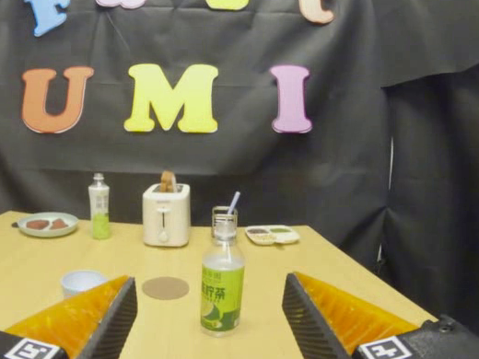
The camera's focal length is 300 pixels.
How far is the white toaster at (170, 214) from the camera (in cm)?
80.4
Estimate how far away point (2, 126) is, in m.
0.996
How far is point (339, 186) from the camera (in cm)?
109.9
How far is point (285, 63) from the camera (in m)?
1.108
